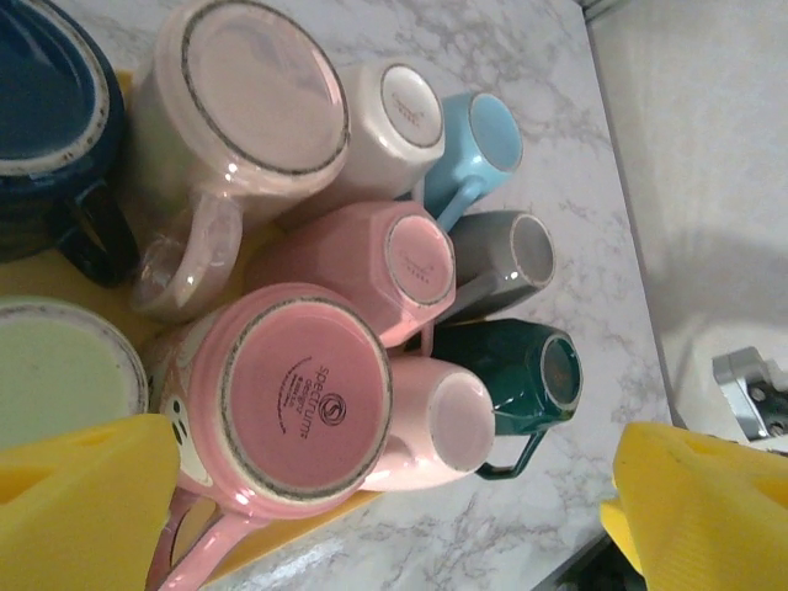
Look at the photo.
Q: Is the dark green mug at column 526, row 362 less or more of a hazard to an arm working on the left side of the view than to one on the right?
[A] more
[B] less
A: [B]
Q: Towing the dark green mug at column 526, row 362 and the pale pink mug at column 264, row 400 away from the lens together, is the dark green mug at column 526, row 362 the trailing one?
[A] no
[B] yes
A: [A]
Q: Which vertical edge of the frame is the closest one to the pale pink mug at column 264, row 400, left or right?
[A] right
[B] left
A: [B]
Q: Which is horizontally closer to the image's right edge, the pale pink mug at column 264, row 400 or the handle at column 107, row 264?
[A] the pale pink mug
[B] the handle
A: [A]
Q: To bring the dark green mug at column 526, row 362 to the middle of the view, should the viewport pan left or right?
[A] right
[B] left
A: [A]
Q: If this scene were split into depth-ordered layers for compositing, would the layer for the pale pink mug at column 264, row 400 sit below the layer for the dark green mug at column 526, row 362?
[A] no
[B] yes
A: [A]
